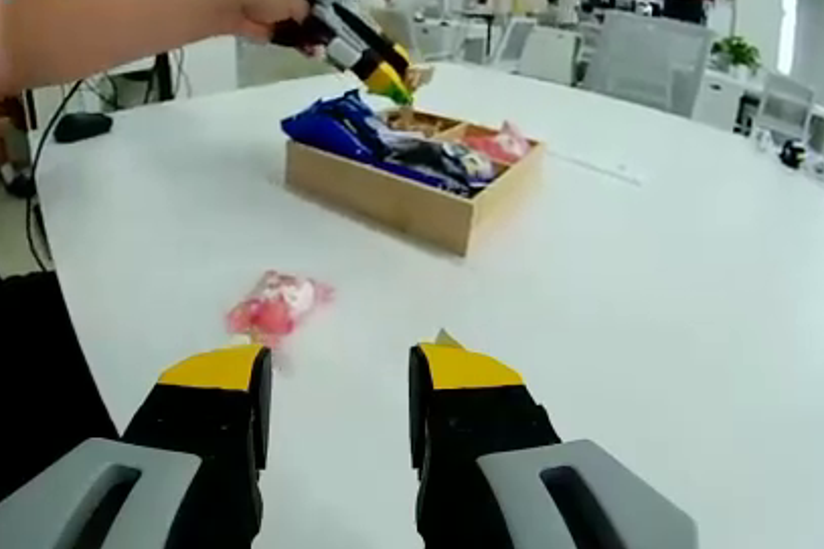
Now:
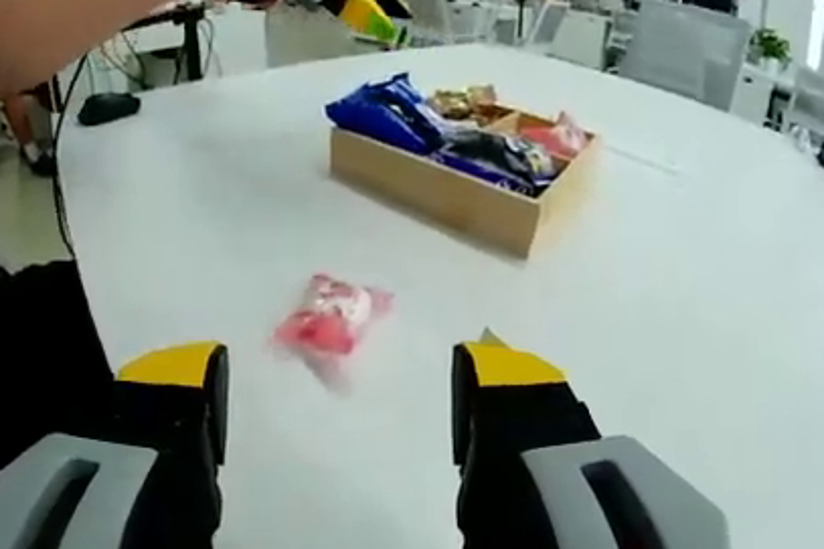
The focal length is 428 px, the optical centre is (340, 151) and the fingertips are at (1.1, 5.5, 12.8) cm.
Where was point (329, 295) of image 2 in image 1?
[275, 285]
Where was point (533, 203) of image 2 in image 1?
[468, 203]
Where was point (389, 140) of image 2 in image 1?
[338, 151]
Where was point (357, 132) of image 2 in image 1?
[309, 144]
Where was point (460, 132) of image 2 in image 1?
[402, 141]
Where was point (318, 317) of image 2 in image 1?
[264, 303]
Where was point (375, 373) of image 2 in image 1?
[316, 355]
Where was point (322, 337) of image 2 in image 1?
[267, 320]
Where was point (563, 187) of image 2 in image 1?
[502, 189]
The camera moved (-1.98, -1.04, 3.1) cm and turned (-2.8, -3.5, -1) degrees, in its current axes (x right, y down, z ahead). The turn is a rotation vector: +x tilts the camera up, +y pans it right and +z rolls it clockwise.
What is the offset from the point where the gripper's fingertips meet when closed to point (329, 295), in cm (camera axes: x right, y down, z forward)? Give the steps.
Match in image 1: (275, 285)
Lens distortion: small
With the camera's turn undone = (275, 285) rotated by (2.8, 3.5, 1) degrees = (300, 261)
Parallax in y = 261 - 295 = -34 px
Pixels from centre = 261 - 151 = 110 px
Depth = (focal length · move down - pixels from centre · move ahead) / parallax = (428 · (-1.04) - 110 · 3.1) / (-34) = (-445.12 - 341) / (-34) = -786.12 / (-34) = 23.1 cm
Right of the camera ≈ -0.6 cm
Down from the camera ≈ 8.1 cm
From the fingertips = (right, down, depth) - fingertips = (-0.6, 8.1, 23.1) - (1.1, 5.5, 12.8) = (-1.7, 2.6, 10.3) cm
Between the fingers? no
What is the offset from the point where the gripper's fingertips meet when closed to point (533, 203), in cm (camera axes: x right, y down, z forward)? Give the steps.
Match in image 1: (468, 203)
Lens distortion: too large to triangulate
Depth by eye ≈ 26.7 cm
Right of the camera ≈ 13.0 cm
Down from the camera ≈ 3.5 cm
From the fingertips = (right, down, depth) - fingertips = (13.0, 3.5, 26.7) - (1.1, 5.5, 12.8) = (11.9, -2.0, 13.9) cm
Between the fingers? no
